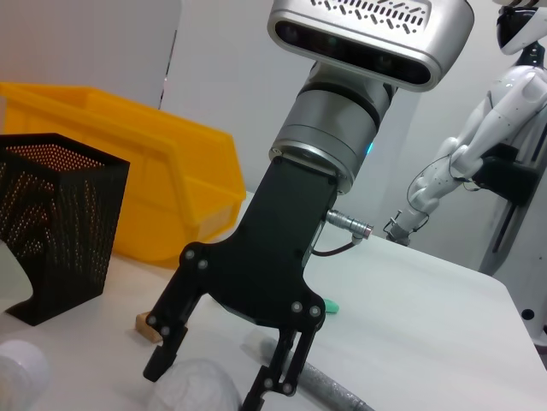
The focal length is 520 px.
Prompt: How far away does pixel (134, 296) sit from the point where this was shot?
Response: 423 millimeters

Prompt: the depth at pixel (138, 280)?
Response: 453 millimeters

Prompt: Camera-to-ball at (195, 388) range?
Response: 269 millimeters

